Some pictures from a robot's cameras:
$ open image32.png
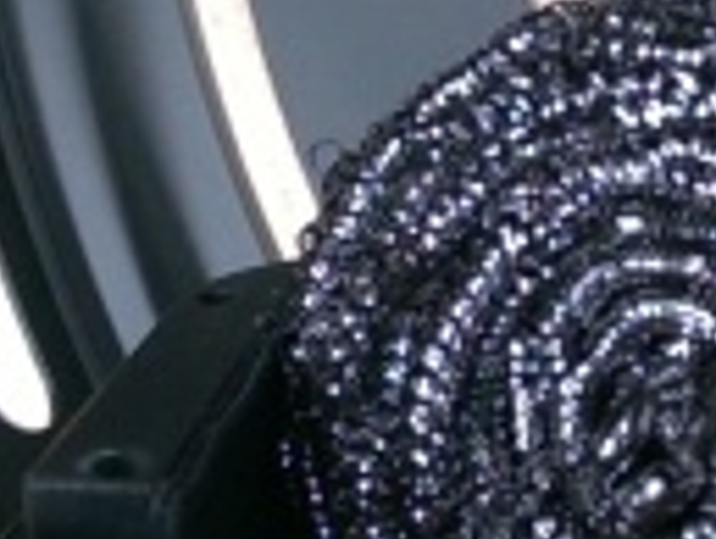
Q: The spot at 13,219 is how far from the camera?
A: 15.6 centimeters
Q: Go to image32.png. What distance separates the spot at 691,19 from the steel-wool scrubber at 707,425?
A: 2.4 centimeters
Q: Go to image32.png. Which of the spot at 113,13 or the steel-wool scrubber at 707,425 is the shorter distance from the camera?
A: the steel-wool scrubber at 707,425
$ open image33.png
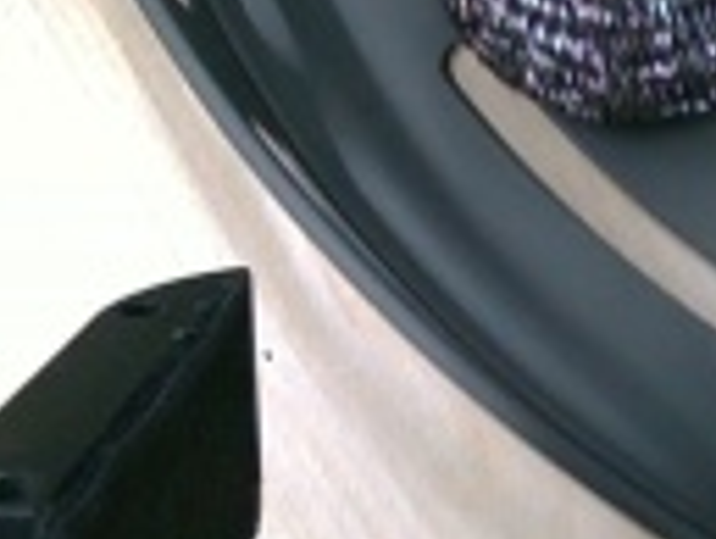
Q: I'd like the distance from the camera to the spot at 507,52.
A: 15.8 centimeters
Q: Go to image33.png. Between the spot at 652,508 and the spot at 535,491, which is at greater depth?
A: the spot at 535,491
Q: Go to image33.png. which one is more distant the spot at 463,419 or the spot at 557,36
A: the spot at 463,419
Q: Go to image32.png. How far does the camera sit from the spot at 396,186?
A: 7.4 centimeters
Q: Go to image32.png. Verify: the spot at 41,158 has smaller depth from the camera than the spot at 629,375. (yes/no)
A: no
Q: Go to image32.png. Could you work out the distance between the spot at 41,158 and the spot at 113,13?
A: 2.0 centimeters
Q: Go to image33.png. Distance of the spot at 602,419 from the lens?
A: 17.6 centimeters
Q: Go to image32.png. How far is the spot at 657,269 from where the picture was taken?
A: 6.8 centimeters
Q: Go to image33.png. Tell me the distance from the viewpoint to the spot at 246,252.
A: 19.5 centimeters
